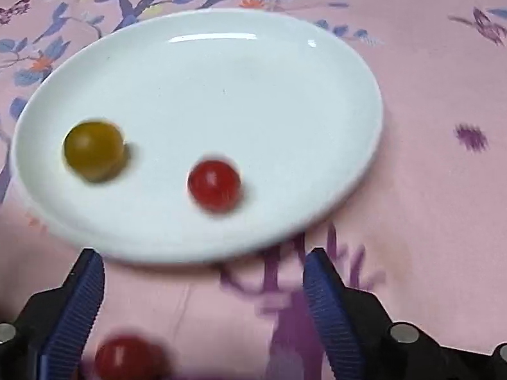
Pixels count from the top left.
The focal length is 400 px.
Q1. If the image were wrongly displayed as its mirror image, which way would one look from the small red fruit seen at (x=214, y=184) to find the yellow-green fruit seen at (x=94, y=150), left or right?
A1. right

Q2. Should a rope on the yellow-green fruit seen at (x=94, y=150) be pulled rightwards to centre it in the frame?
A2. yes

